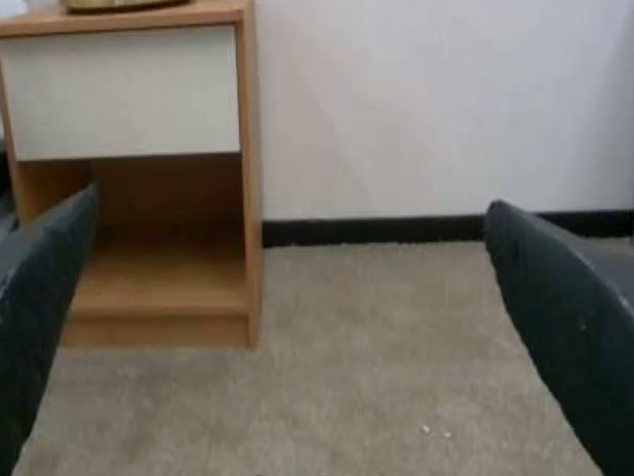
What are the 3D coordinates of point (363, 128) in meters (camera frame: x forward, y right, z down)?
(1.129, 0.098, -0.182)

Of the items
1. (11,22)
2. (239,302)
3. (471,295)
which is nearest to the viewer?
(11,22)

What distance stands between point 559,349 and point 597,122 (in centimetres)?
119.2

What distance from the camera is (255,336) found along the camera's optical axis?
0.90 metres

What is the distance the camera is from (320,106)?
3.642 feet

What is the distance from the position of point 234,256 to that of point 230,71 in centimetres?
33.9

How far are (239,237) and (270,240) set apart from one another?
0.427ft

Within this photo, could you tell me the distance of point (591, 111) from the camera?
114.7 cm

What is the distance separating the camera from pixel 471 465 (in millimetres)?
723

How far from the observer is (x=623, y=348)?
99 mm

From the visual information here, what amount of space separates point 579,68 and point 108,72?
94.7 centimetres

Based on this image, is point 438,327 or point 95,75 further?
point 438,327

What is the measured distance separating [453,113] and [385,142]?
151 millimetres

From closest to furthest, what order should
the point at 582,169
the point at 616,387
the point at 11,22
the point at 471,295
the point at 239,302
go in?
the point at 616,387 < the point at 11,22 < the point at 239,302 < the point at 471,295 < the point at 582,169

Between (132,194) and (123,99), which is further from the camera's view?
(132,194)

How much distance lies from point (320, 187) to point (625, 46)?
66.0cm

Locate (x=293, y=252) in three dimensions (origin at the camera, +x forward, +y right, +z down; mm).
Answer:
(1166, -57, 23)

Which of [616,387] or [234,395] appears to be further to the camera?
[234,395]

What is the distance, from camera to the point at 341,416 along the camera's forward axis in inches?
30.79

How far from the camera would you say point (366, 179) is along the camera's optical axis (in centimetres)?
116.3

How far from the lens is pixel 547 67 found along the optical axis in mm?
1114

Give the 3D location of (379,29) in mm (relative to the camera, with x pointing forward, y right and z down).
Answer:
(1070, 128, -328)

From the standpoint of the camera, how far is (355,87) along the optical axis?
43.41 inches
